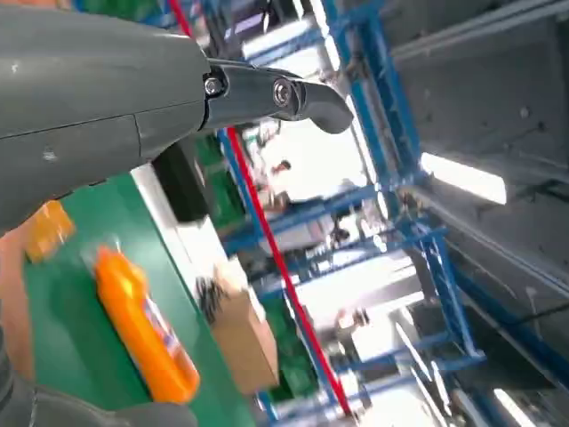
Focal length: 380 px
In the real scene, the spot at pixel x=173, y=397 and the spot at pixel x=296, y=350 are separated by 2505 mm, point to point.
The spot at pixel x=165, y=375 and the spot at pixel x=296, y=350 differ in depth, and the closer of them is the spot at pixel x=165, y=375.
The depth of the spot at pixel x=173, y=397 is 593 mm.
